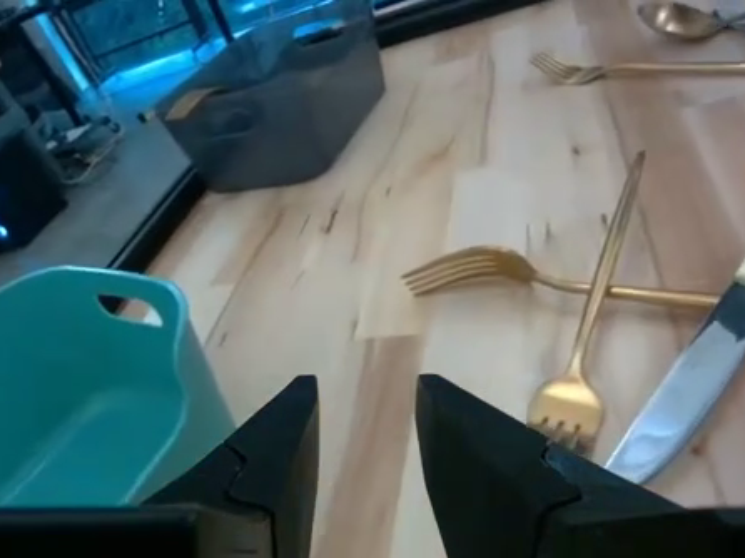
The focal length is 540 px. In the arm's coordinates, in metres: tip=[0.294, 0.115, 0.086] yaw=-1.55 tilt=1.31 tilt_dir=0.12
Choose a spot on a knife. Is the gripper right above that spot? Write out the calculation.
Knife: at (714, 341)
Spot straight below the gripper: below the picture
Gap right in the picture ≈ 0.104 m
Gap up in the picture ≈ 0.064 m
Picture right, in the arm's axes = (cos(yaw), sin(yaw)) = (cos(-1.55), sin(-1.55)) = (0.021, -1.000)
Picture up, in the arm's axes = (-sin(yaw), cos(yaw)) = (1.000, 0.021)
Move = gap right × picture right + gap up × picture up = 0.104 × (0.021, -1.000) + 0.064 × (1.000, 0.021) = (0.066, -0.103) m
New position = tip + move = (0.294, 0.115) + (0.066, -0.103) = (0.360, 0.012) m
Length of the move = √(0.066² + (-0.103)²) = 0.122 m
Lined up (within 0.02 m)? 0.122 ≥ 0.02, so no
